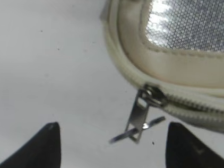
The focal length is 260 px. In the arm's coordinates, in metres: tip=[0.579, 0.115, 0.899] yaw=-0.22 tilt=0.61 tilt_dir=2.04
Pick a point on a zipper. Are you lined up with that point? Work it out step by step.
Zipper: at (202, 104)
Spot straight below the gripper: (168, 117)
Gap right in the image ≈ 0.040 m
Gap up in the image ≈ 0.017 m
Image right, in the arm's axes = (cos(yaw), sin(yaw)) = (cos(-0.22), sin(-0.22)) = (0.976, -0.218)
Image up, in the arm's axes = (-sin(yaw), cos(yaw)) = (0.218, 0.976)
Move = gap right × image right + gap up × image up = 0.040 × (0.976, -0.218) + 0.017 × (0.218, 0.976) = (0.043, 0.008) m
Target = tip + move = (0.579, 0.115) + (0.043, 0.008) = (0.622, 0.123) m
Length of the move = √(0.043² + 0.008²) = 0.044 m
Lined up (within 0.02 m)? 0.044 ≥ 0.02, so no
